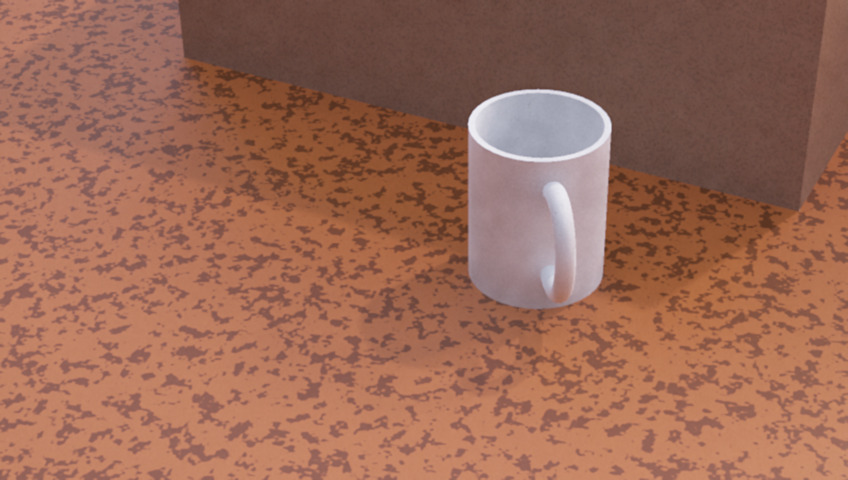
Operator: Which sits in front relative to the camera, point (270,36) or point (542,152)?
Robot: Point (542,152)
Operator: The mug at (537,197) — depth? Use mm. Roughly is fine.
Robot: 795 mm
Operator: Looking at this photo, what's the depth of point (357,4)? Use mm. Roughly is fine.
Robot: 971 mm
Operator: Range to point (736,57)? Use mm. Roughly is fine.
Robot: 871 mm
